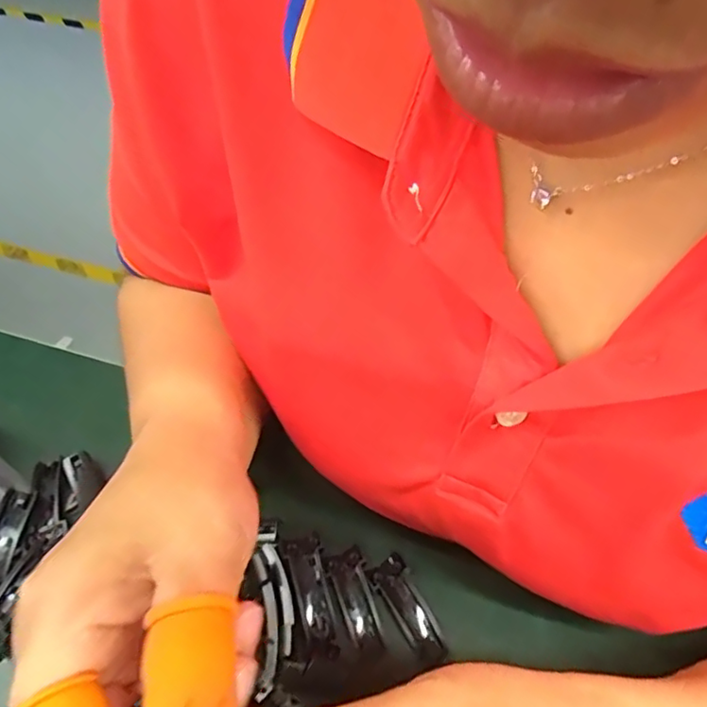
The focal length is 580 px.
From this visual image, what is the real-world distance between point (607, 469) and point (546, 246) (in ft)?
0.273

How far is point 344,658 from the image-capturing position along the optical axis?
30.3 cm

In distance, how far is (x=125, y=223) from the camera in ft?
1.023

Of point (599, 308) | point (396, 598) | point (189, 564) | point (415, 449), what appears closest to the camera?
point (189, 564)

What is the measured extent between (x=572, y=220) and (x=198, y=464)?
0.493 feet

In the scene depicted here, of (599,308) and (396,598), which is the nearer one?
(599,308)

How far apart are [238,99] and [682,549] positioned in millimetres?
228

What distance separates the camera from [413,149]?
183mm

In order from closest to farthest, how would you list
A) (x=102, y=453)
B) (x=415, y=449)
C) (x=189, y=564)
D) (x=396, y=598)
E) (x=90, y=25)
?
(x=189, y=564) < (x=415, y=449) < (x=396, y=598) < (x=102, y=453) < (x=90, y=25)

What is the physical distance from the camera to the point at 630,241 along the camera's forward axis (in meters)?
0.190

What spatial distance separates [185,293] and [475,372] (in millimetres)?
174

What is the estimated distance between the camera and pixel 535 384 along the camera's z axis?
21.3cm

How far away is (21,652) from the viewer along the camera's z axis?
0.146m

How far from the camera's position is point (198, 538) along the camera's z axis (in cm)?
16.8

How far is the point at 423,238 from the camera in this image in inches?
7.38

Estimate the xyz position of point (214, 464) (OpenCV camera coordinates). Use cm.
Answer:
(-4.7, 3.7, 19.5)

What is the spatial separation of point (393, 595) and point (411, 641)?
0.025m

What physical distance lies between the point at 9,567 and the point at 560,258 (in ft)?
1.076

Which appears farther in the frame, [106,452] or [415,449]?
[106,452]

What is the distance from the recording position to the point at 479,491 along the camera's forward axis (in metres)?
0.237

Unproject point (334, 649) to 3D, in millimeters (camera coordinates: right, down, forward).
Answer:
(-10, 156, 305)

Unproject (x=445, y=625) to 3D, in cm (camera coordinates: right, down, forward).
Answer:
(5.0, 14.8, 31.7)

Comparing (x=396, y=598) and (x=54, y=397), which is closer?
(x=396, y=598)
